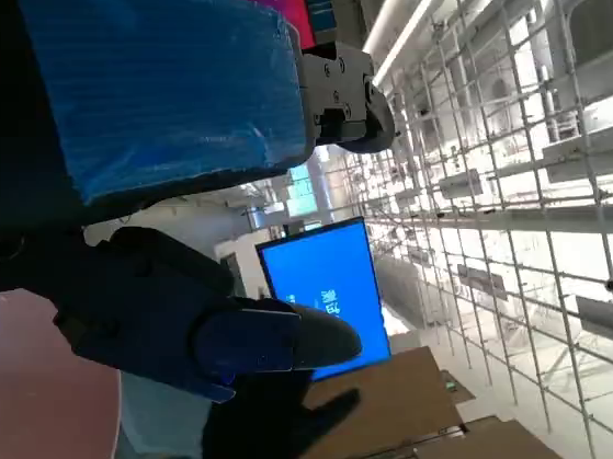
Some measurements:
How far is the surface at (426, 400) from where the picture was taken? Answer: 3.31 meters
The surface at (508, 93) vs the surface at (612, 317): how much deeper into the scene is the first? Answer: 0.64 meters
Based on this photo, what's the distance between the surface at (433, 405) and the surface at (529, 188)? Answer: 1.84 meters
